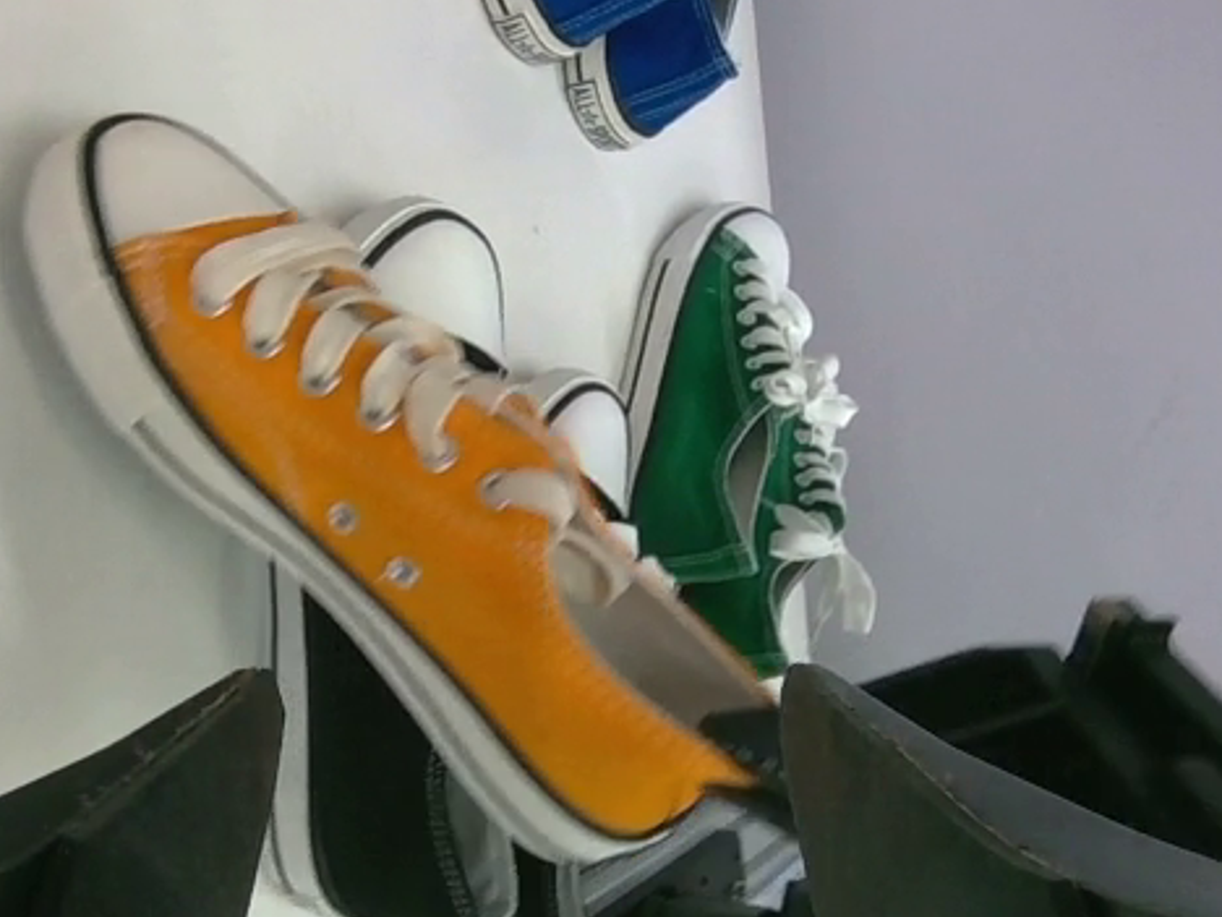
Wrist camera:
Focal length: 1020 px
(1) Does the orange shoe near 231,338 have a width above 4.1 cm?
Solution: yes
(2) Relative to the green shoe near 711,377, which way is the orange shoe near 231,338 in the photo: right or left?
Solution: left
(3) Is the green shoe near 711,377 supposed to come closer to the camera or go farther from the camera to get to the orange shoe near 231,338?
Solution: closer
